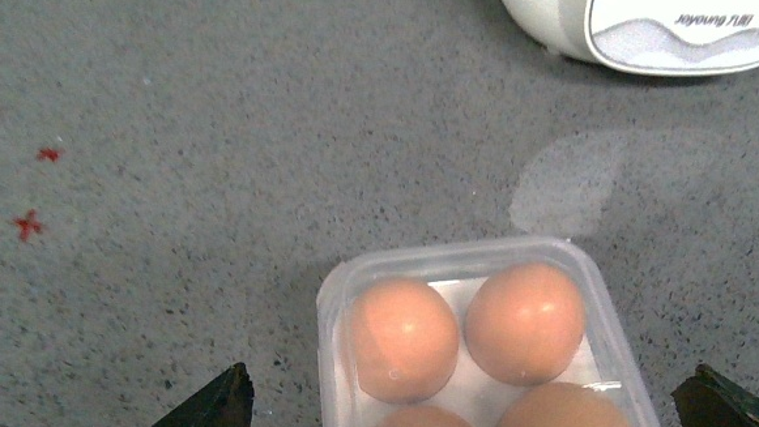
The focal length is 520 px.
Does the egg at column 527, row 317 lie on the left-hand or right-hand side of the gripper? right
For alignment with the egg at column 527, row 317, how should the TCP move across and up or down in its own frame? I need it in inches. 1.1 to the right; 1.2 down
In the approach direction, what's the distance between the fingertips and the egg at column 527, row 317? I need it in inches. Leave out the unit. 2.6
